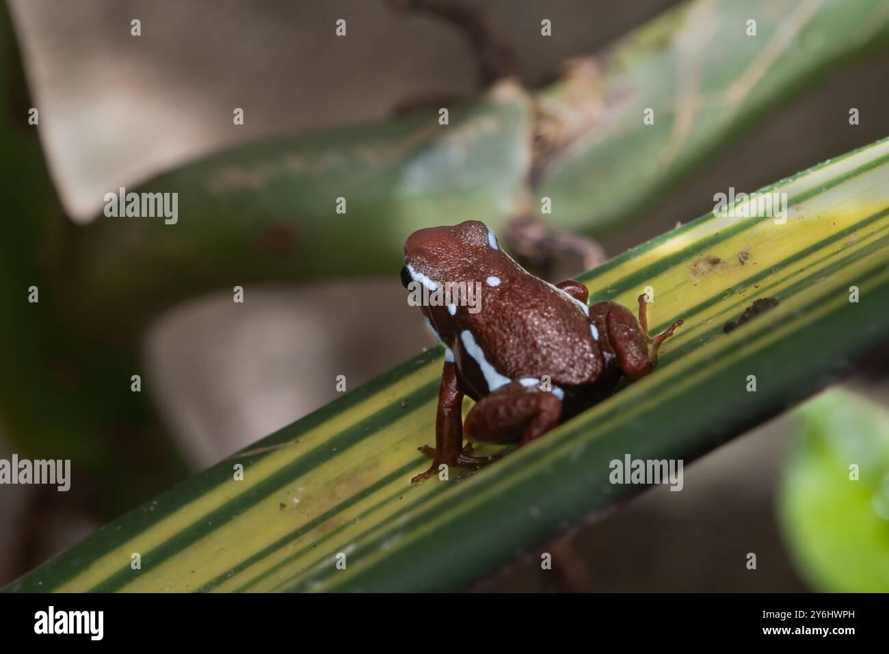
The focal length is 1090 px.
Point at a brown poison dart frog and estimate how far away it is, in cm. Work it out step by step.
Pixel: (515, 343)
Edge pixels: (401, 271), (601, 397)
Span in the image = √((601 - 401)² + (397 - 271)²) = 236 px
Actual span ≈ 2.1 cm
Depth = focal length · actual span / span in the image = 1090 · 2.1 / 236 = 9.7 cm
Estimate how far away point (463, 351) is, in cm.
9.8
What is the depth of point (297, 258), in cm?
13.2
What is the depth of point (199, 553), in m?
0.09
